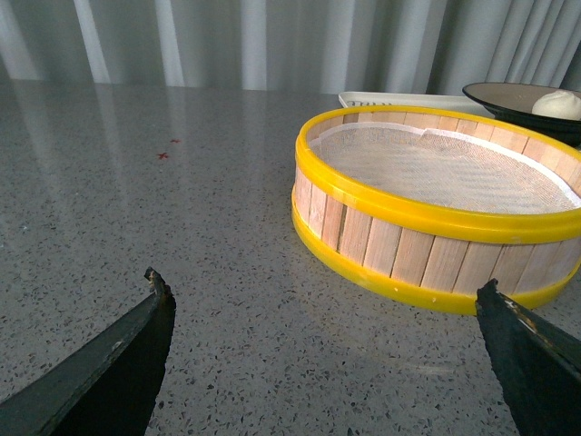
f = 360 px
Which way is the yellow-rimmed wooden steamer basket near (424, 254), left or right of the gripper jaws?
right
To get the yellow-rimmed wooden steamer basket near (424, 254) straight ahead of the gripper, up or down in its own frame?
down
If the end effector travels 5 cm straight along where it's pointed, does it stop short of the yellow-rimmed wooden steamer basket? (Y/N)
Y
